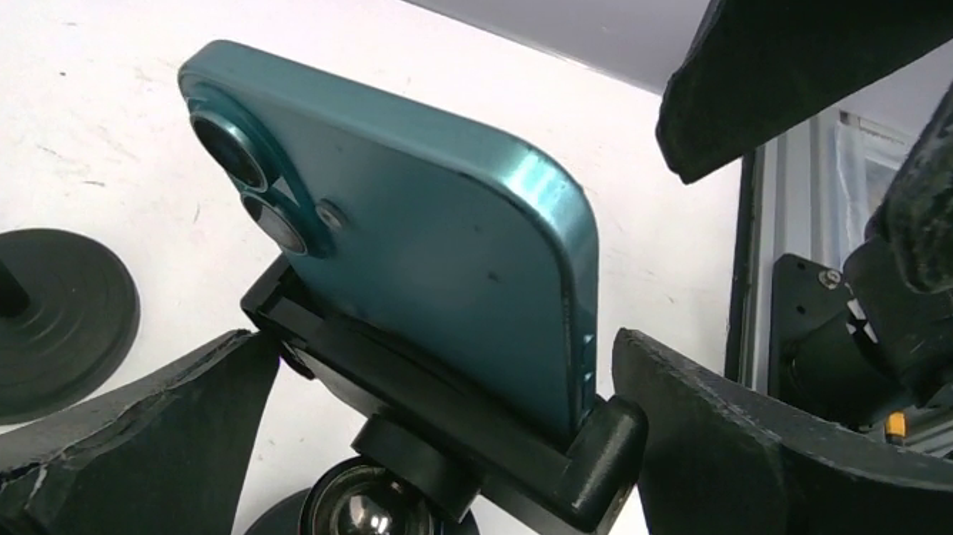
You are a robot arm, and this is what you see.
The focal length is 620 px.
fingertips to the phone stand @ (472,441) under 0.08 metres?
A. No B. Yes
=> B
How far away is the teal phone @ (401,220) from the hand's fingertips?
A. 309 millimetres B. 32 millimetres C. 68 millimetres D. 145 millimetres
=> C
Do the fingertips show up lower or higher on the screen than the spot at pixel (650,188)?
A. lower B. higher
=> A
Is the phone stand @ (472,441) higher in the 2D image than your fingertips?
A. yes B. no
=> B
